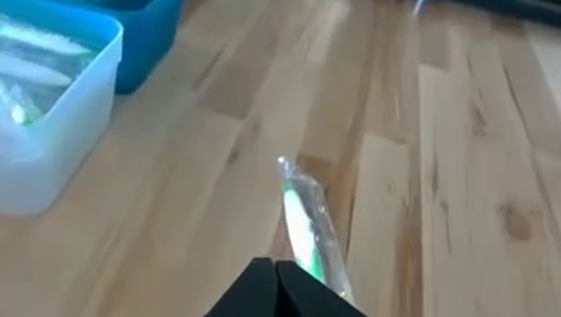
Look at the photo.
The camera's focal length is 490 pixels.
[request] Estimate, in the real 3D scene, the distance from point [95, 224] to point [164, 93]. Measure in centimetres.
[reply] 14.5 centimeters
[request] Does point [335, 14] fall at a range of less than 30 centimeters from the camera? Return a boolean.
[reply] false
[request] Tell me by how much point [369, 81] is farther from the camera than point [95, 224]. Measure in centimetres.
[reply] 20.2 centimeters
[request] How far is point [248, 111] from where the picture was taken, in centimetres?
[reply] 38.4 centimeters
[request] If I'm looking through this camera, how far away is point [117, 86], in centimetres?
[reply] 35.4 centimeters
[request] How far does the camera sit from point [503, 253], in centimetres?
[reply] 32.2 centimeters
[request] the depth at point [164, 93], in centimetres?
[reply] 38.0 centimeters
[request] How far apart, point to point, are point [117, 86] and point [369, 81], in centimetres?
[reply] 23.0 centimeters
